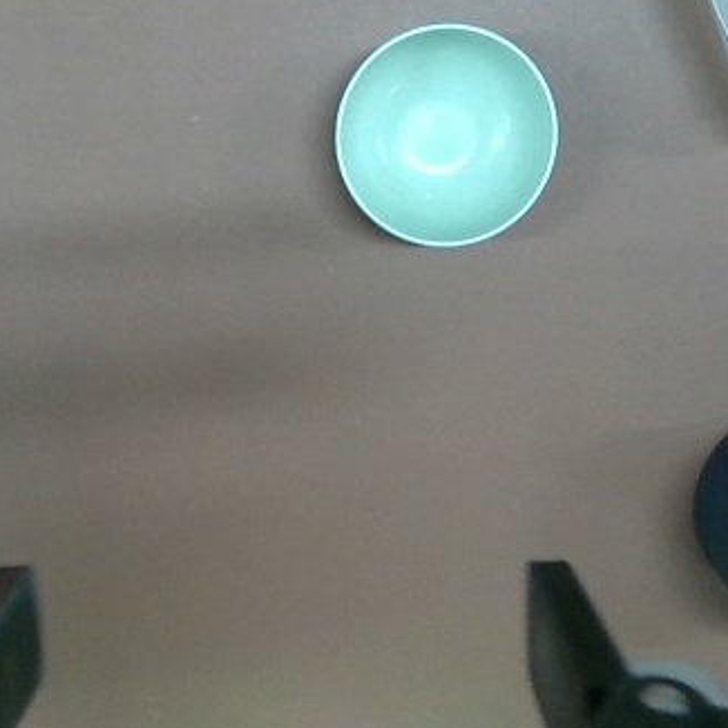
Looking at the picture, what's the actual width of the green bowl?
approximately 136 mm
Estimate the distance from the camera to the green bowl.
approximately 565 mm
